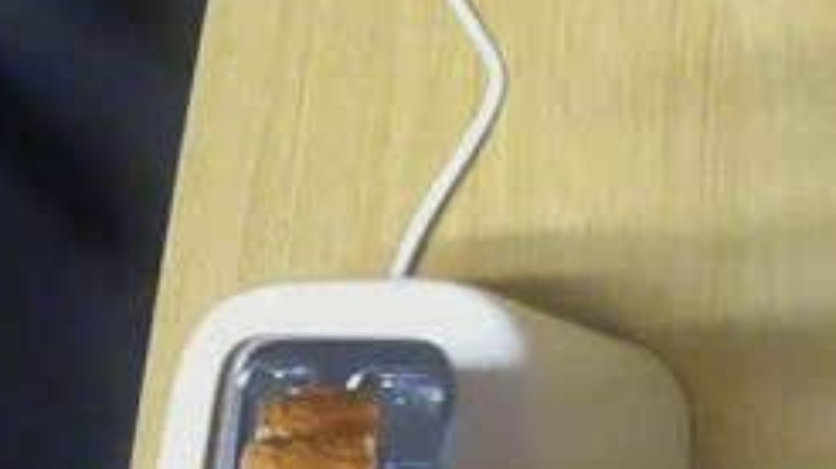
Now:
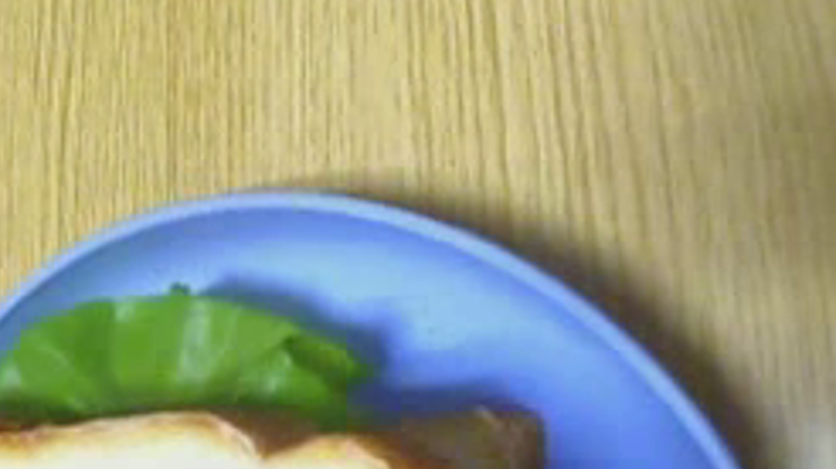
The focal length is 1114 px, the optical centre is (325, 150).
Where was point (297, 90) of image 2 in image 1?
out of view
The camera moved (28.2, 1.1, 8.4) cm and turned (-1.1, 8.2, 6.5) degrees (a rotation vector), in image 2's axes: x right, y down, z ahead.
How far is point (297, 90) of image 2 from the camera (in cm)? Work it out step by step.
Same point in image 1: out of view, so can't triangulate
Estimated depth: about 25.8 cm
